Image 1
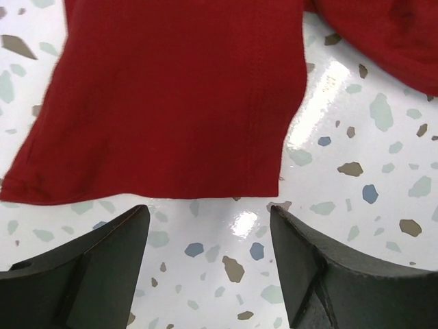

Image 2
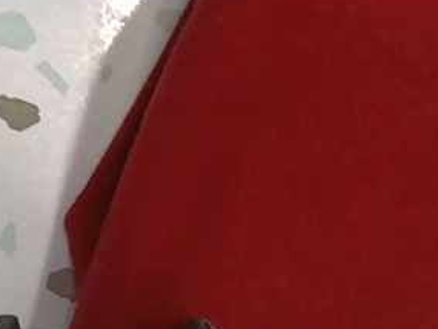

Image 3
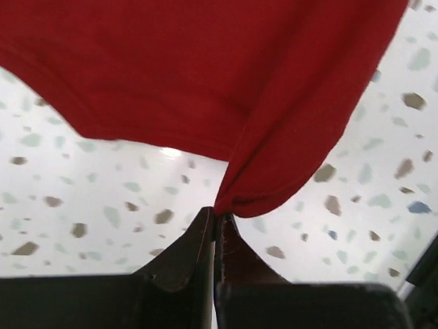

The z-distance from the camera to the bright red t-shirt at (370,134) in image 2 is 0.178 metres.
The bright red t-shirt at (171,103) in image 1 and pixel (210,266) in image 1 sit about 0.134 metres from each other.
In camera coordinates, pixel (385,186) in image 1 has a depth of 0.207 metres.
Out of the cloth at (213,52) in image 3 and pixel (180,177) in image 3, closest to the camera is the cloth at (213,52) in image 3.
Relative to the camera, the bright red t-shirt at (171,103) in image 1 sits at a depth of 0.179 metres.
